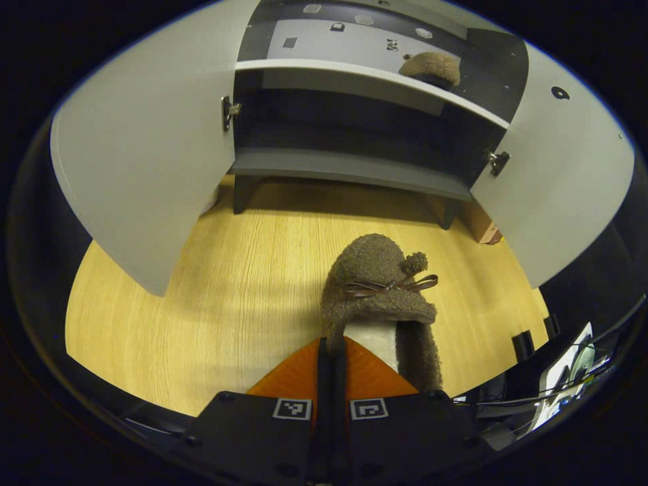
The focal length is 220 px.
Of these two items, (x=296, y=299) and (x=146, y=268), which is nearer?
(x=146, y=268)

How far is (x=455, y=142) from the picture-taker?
0.42 metres

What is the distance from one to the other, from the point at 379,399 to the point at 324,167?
1.167ft

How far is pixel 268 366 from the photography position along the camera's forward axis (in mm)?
246

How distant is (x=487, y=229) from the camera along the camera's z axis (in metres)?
0.43

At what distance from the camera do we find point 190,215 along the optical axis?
195mm

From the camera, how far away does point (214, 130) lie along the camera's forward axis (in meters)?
0.19

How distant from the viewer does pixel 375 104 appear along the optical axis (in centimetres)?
39.3

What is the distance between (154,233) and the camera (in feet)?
0.44

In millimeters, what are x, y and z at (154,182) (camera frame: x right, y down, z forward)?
(-129, -52, 120)

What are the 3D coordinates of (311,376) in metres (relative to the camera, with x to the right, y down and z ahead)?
(-0.007, 0.078, 0.092)

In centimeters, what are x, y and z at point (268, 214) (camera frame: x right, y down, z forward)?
(-11.4, -6.6, 43.4)

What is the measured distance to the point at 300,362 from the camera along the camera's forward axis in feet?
0.35

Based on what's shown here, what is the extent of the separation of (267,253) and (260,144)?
0.761 feet

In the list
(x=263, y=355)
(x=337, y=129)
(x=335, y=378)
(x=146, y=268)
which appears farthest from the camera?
(x=337, y=129)

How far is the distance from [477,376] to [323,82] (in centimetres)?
72.1

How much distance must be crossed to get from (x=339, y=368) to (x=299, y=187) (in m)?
0.47

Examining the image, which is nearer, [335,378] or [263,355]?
[335,378]

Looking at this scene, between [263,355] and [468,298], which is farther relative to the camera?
[468,298]

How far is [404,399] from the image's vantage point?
61mm

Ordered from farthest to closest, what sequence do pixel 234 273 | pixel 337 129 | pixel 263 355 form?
pixel 337 129, pixel 234 273, pixel 263 355

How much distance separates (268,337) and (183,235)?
0.649 feet

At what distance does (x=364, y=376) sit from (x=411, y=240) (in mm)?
403
